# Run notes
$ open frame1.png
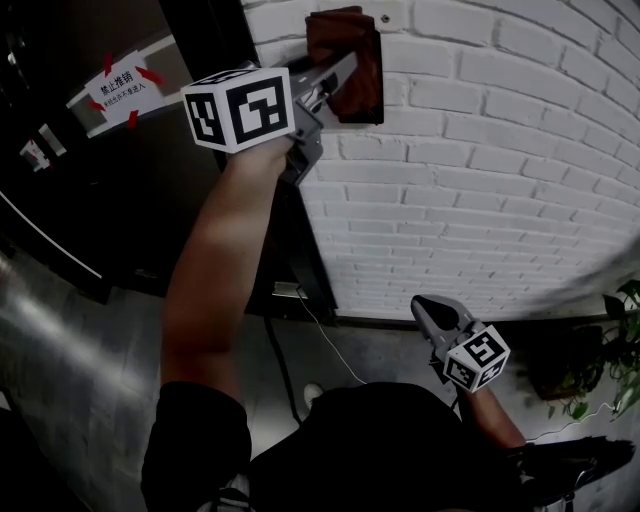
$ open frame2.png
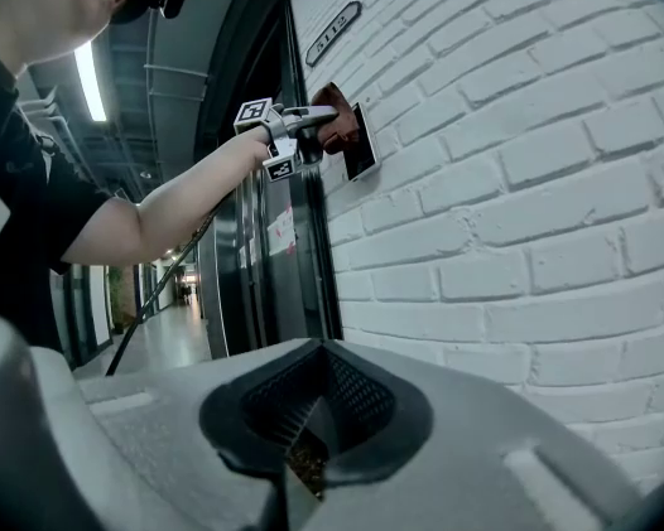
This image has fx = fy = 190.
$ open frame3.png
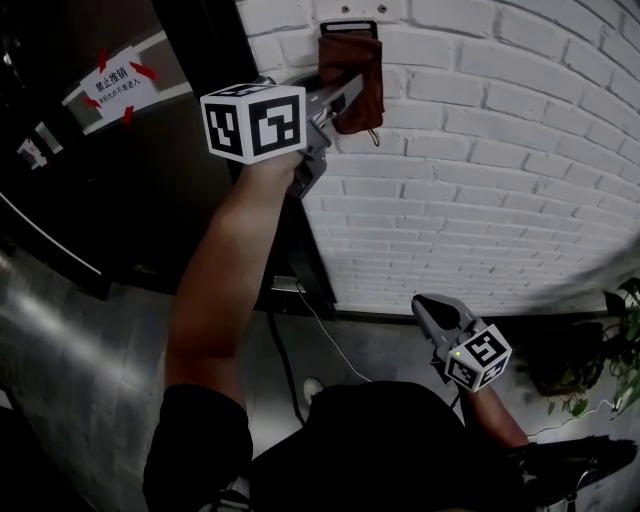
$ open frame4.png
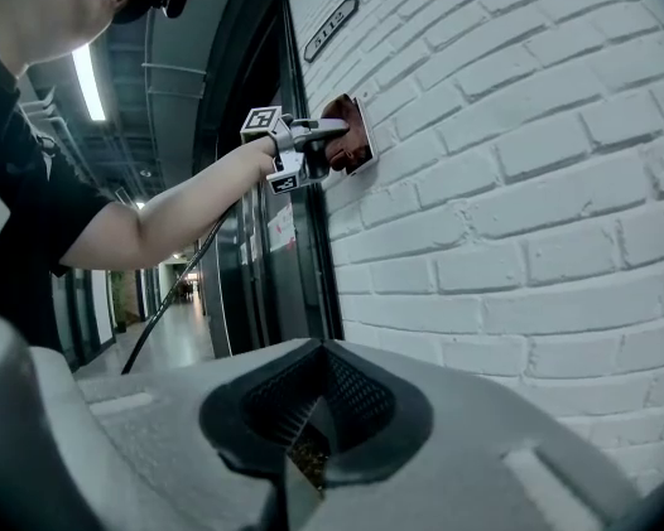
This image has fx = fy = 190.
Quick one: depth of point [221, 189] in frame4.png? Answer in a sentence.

Measured from the camera, point [221, 189] in frame4.png is 0.259 m away.

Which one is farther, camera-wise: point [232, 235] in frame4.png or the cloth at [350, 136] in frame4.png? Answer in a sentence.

For point [232, 235] in frame4.png versus the cloth at [350, 136] in frame4.png, the deeper object is point [232, 235] in frame4.png.

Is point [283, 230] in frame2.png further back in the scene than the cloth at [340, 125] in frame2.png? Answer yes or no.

Yes.

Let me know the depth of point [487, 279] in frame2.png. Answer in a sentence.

Point [487, 279] in frame2.png has a depth from the camera of 0.214 m.

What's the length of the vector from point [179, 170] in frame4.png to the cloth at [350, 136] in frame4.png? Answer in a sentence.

Point [179, 170] in frame4.png and the cloth at [350, 136] in frame4.png sit about 3.573 m from each other.

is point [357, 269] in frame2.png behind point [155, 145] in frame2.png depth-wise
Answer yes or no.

No.

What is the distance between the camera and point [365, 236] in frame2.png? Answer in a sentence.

Seen from the camera, point [365, 236] in frame2.png lies at a depth of 0.370 m.

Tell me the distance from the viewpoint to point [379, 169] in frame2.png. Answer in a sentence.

Seen from the camera, point [379, 169] in frame2.png lies at a depth of 0.324 m.

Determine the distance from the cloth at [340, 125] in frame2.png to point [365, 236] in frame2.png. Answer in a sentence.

The real-world distance between the cloth at [340, 125] in frame2.png and point [365, 236] in frame2.png is approximately 0.219 m.

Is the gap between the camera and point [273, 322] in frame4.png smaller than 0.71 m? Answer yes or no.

No.

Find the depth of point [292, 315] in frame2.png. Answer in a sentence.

The camera sees point [292, 315] in frame2.png at a depth of 1.062 m.

